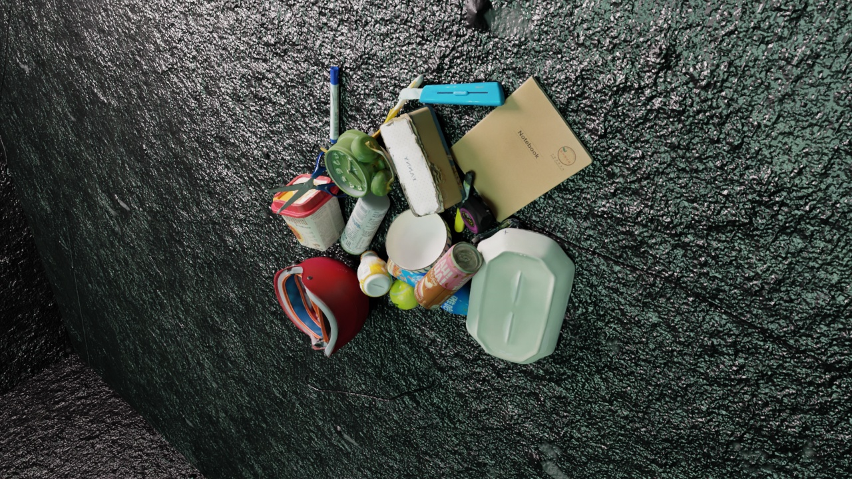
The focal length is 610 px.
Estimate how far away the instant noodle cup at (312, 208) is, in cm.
122.9
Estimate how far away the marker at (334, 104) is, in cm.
110.8
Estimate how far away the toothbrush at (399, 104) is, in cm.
102.5
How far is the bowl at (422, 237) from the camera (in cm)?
107.8
